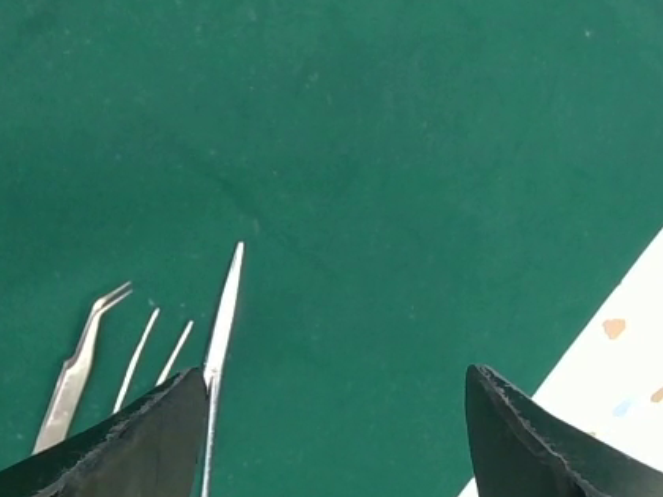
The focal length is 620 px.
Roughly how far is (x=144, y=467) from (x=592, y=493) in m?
0.071

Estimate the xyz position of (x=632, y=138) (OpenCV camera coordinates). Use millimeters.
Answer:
(163, -60, 326)

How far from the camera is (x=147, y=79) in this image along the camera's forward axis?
23.8 centimetres

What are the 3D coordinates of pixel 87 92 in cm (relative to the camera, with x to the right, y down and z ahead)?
(-8.9, -5.7, 23.2)

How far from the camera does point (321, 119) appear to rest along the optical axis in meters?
0.264

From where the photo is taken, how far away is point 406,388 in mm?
307

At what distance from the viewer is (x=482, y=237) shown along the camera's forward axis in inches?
12.01

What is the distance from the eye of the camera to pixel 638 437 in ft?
1.246

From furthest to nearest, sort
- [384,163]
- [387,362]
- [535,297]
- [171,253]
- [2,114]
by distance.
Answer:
[535,297] → [387,362] → [384,163] → [171,253] → [2,114]

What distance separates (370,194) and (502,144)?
7.4 cm

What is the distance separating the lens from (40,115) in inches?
8.99

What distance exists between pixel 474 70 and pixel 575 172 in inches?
3.22

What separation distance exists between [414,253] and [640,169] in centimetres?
14.5

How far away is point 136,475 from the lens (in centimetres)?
10.0

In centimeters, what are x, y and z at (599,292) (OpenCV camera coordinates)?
(15.3, 2.5, 34.1)

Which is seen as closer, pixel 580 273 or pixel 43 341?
pixel 43 341

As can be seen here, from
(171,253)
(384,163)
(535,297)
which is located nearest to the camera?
(171,253)

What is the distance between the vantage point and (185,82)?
0.243 meters

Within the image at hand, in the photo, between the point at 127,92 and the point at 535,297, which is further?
the point at 535,297

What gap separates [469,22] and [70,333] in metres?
0.216

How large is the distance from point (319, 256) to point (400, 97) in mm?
79

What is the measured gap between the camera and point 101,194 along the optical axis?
24.1 centimetres

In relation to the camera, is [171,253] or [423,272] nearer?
[171,253]
